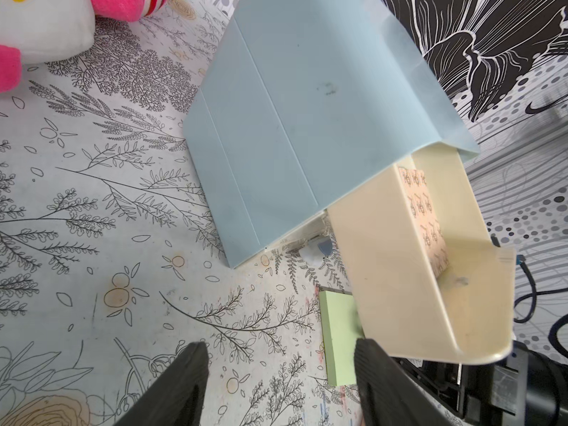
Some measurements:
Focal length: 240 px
The estimated depth of pixel x=429, y=232 from the camera is 7 inches.
Pixel x=45, y=198 sits 6 inches from the camera.
The actual distance between pixel x=530, y=386 and pixel x=516, y=89 is close to 24 inches.
Pixel x=516, y=89 appears at a camera distance of 21 inches.
The camera depth at pixel x=530, y=386 is 7 inches.
The range from the camera to pixel x=496, y=140 is 26 inches.
Pixel x=132, y=212 sits 7 inches from the camera.
Looking through the camera, pixel x=448, y=243 is about 9 inches away.
